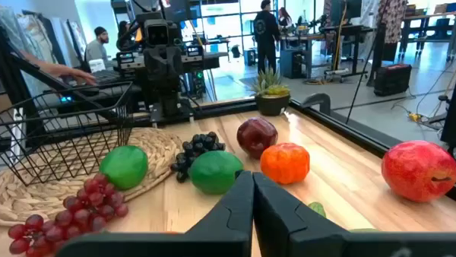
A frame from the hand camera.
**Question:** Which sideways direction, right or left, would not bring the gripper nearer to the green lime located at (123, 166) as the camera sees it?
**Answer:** right

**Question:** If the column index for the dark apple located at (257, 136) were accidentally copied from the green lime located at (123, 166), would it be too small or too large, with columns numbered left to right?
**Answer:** too small

